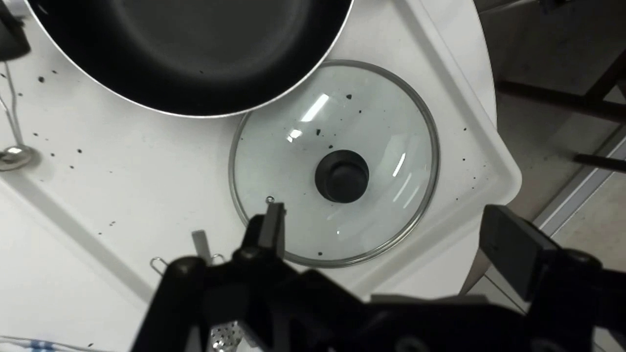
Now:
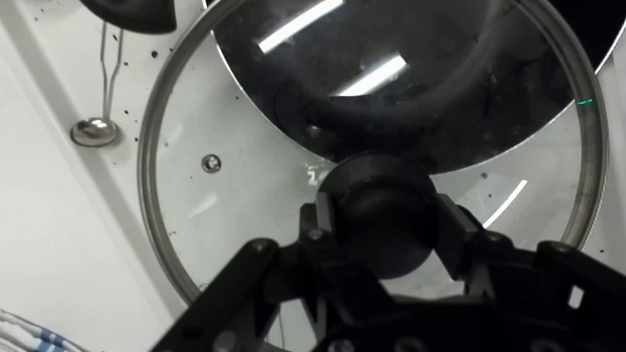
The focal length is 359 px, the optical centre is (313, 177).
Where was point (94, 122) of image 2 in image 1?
[10, 150]
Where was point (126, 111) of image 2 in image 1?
[35, 134]
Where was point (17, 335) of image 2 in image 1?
[9, 349]
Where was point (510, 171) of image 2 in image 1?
[370, 92]
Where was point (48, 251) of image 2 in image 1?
[12, 272]
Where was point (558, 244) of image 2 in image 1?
on the gripper
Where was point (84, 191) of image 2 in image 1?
[23, 210]
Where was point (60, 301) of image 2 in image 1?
[38, 312]
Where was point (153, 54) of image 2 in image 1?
[40, 79]
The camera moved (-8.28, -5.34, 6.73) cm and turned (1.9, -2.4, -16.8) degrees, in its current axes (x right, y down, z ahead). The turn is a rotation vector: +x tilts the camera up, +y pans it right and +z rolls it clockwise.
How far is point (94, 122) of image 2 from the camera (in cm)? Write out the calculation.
Same point in image 1: (10, 150)
Lens distortion: small
With the camera's turn undone = (10, 150) rotated by (-1.9, 2.4, 16.8) degrees = (54, 82)
Parallax in x = 54 - 94 = -40 px
Pixels from centre = 54 - 313 = -259 px
Depth = (focal length × move right - pixels from centre × move ahead) / parallax = (359 × (-8.28) - (-259) × 6.73) / (-40) = (-2972.52 - (-1743.07)) / (-40) = -1229.45 / (-40) = 30.7 cm
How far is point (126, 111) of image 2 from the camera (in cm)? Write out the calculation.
Same point in image 1: (35, 134)
Lens distortion: small
With the camera's turn undone = (35, 134) rotated by (-1.9, 2.4, 16.8) degrees = (81, 74)
Parallax in x = 81 - 126 = -45 px
Pixels from centre = 81 - 313 = -232 px
Depth = (focal length × move right - pixels from centre × move ahead) / parallax = (359 × (-8.28) - (-232) × 6.73) / (-45) = (-2972.52 - (-1561.36)) / (-45) = -1411.16 / (-45) = 31.4 cm
